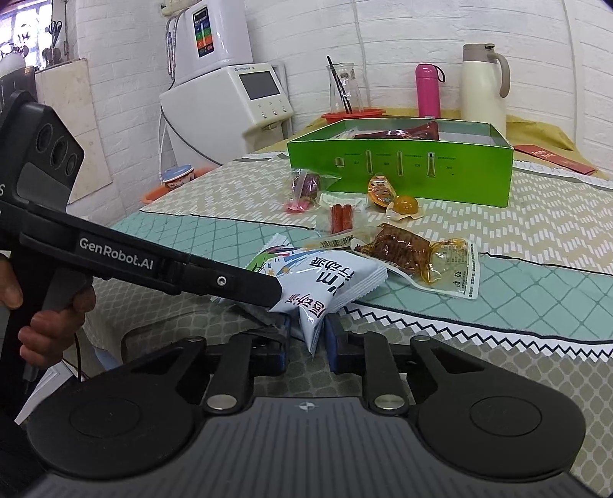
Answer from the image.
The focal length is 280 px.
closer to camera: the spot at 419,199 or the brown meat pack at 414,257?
brown meat pack at 414,257
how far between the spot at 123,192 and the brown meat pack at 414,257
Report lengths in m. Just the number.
1.136
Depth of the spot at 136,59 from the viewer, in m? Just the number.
0.824
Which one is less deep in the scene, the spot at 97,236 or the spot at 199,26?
spot at 97,236
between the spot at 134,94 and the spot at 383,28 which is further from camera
spot at 134,94
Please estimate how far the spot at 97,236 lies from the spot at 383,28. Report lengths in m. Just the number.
0.927
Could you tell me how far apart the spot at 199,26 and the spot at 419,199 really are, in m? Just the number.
0.928
